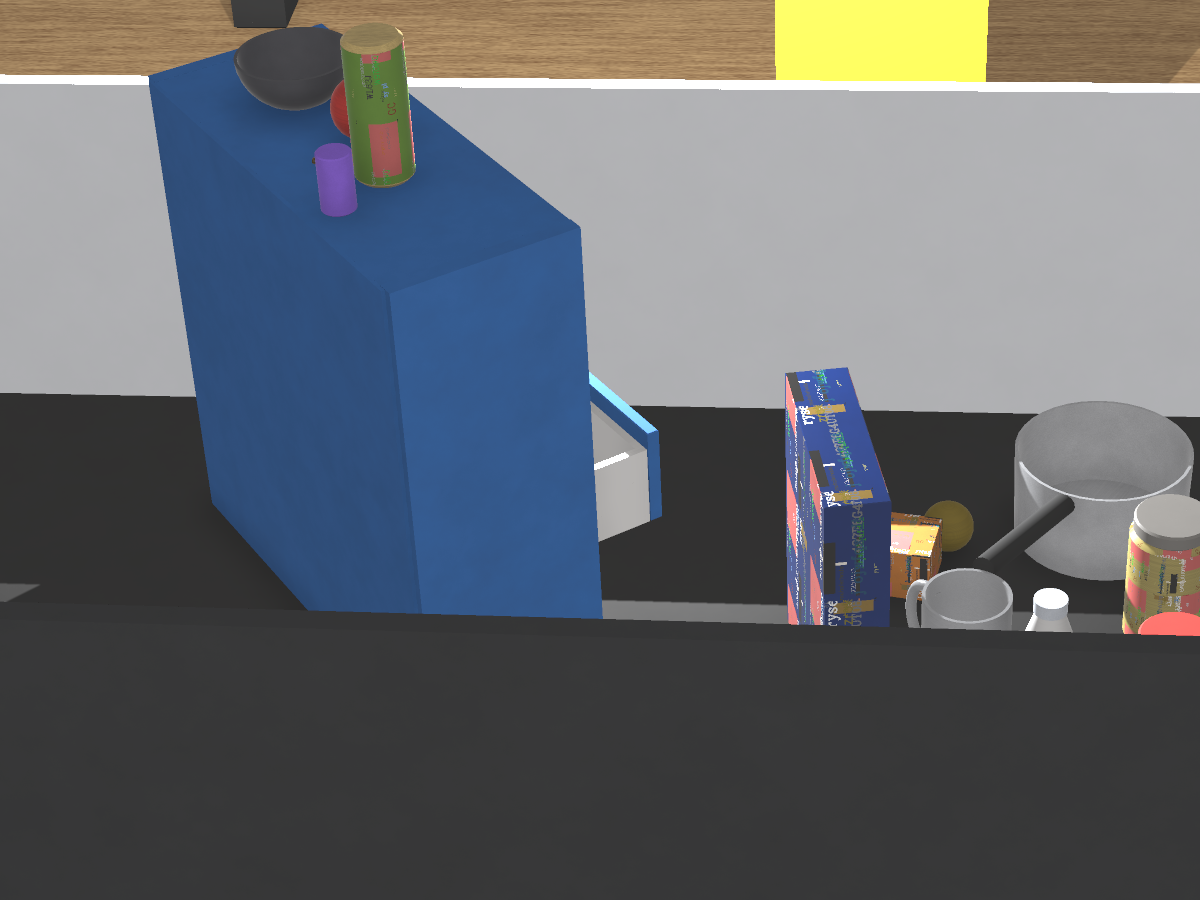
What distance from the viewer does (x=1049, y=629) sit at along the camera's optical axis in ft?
8.095

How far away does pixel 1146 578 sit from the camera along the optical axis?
2574 millimetres

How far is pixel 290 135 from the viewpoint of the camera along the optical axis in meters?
2.516

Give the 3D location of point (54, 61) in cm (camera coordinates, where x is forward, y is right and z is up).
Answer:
(508.8, -97.7, 69.6)

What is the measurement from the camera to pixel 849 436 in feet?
8.023

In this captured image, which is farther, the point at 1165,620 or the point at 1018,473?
the point at 1018,473

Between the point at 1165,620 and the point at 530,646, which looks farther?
the point at 1165,620

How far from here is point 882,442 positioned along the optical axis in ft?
9.592

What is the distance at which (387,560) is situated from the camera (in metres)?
2.491

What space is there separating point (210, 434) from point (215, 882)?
2.615ft

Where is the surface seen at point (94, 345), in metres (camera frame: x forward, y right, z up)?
(3.106, -0.553, 0.114)

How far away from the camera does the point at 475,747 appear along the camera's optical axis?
1.998 meters

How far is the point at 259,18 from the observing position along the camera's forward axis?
514.7cm

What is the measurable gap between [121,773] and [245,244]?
64.3 cm

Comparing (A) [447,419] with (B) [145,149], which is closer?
(A) [447,419]

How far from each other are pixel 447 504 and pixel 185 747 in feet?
1.519

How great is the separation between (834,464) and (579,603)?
0.971 feet

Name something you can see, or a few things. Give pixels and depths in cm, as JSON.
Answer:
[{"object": "pot", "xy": [1094, 468], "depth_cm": 283.9}, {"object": "cylinder", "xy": [336, 179], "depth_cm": 237.1}]
